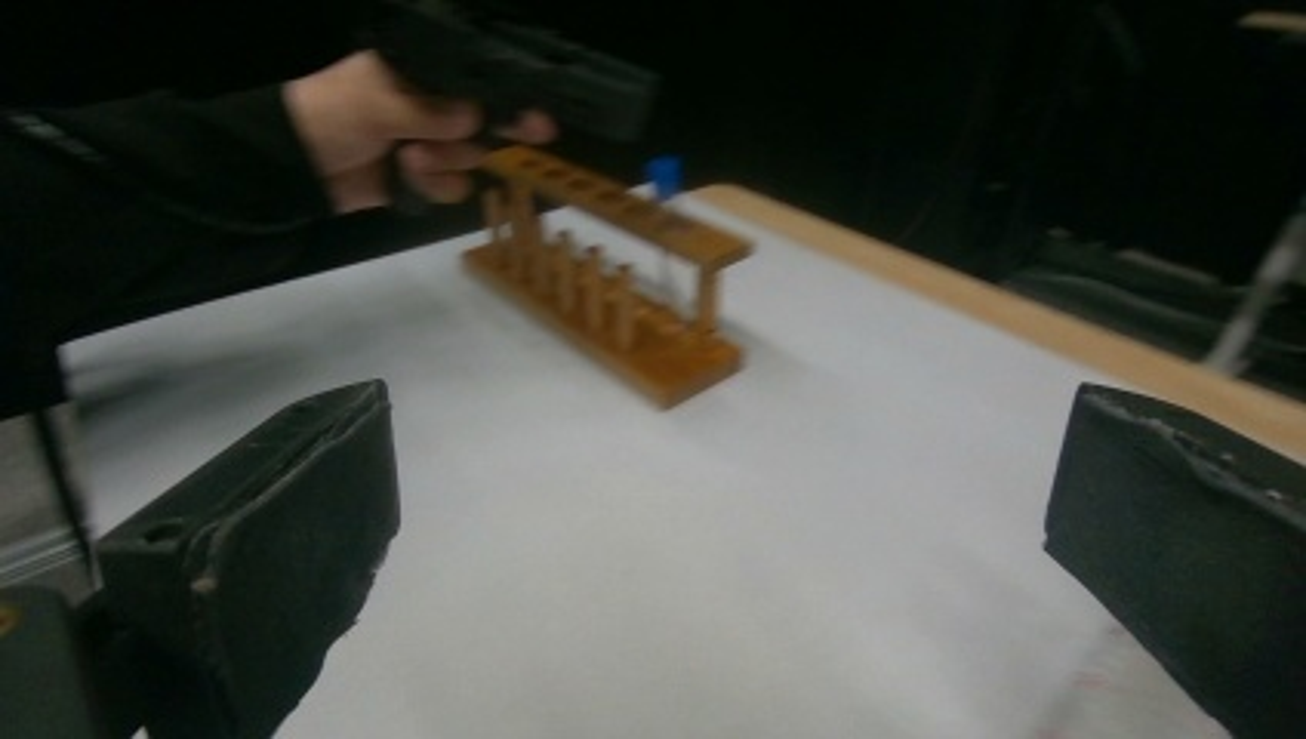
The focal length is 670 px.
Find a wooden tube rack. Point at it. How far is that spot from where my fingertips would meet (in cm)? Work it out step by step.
Where the fingertips would meet: at (704, 420), depth: about 11.2 cm
Wooden tube rack: at (663, 349), depth: about 41.0 cm
Forward = object depth - fingertip depth = 41.0 - 11.2 = 29.8 cm
Right of the fingertips: about -0.1 cm
Down from the fingertips: about -2.1 cm
Straight-line distance = sqrt(forward^2 + right^2 + down^2) = sqrt(29.8^2 + (-0.1)^2 + (-2.1)^2) = 29.9 cm
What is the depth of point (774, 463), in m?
0.347
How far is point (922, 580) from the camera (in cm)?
28.7
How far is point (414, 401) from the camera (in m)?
0.389
